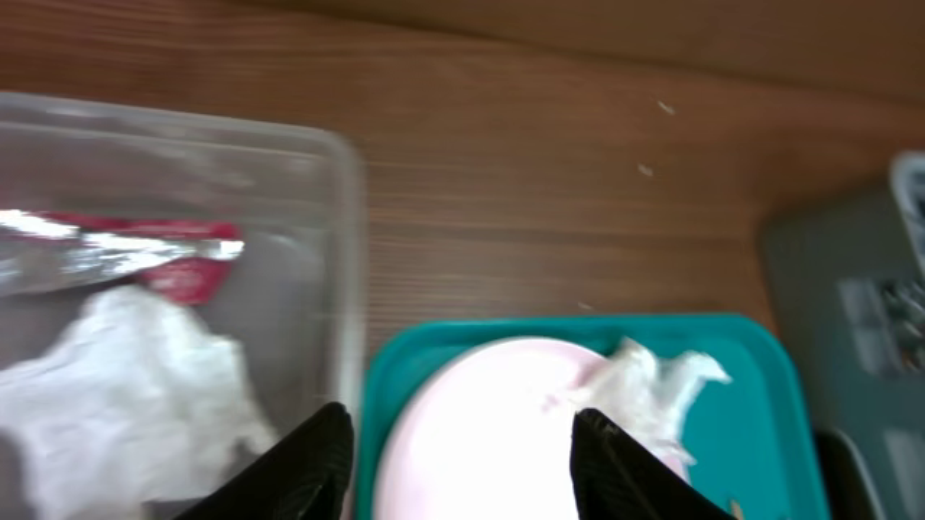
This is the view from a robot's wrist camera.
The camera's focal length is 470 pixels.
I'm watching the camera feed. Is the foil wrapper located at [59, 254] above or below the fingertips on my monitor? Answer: above
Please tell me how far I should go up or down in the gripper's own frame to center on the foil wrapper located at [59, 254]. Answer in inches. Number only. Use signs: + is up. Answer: -1.1
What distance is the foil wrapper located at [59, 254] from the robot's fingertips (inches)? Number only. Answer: 9.9
